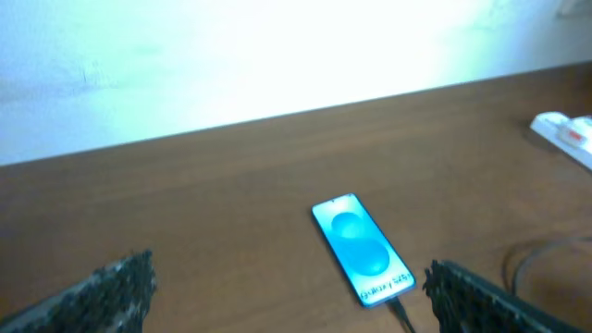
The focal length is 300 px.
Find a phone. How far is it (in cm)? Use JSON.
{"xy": [381, 277], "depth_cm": 36.3}
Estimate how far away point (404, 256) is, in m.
0.392
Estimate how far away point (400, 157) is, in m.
0.525
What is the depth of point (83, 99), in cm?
50.7
